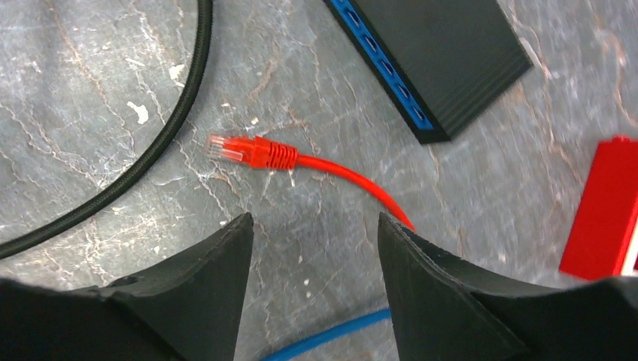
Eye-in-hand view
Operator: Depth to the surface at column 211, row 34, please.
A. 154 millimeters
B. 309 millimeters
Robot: A
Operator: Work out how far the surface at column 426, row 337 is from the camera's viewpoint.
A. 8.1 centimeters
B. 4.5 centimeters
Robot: A
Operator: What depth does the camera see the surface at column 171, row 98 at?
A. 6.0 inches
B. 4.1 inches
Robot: A
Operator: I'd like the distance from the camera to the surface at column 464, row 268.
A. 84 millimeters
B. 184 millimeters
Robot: A
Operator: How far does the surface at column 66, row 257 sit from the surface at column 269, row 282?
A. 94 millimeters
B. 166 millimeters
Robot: A
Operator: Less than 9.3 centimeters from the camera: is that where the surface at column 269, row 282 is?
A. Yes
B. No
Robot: B
